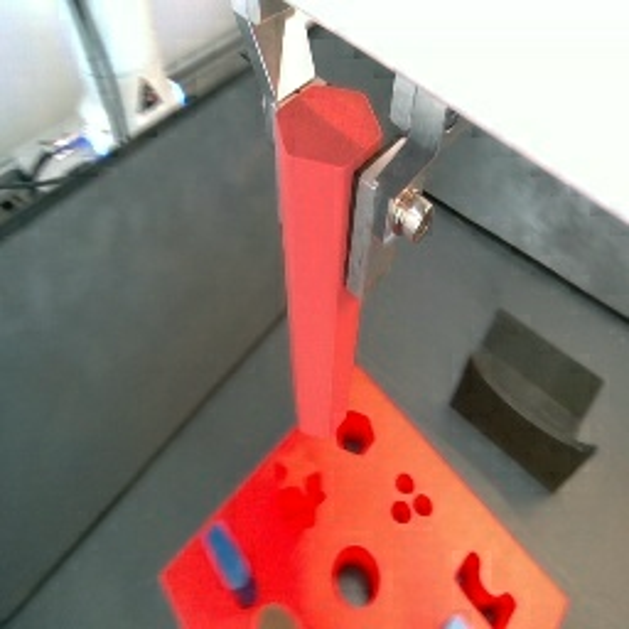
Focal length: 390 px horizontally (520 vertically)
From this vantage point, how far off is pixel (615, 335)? 0.478 metres
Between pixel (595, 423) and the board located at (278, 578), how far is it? 0.367 metres
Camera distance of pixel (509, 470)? 0.398 metres
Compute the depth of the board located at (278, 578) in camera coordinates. 0.308 metres
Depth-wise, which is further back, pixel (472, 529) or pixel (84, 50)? pixel (84, 50)
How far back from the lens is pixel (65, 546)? 0.361 metres
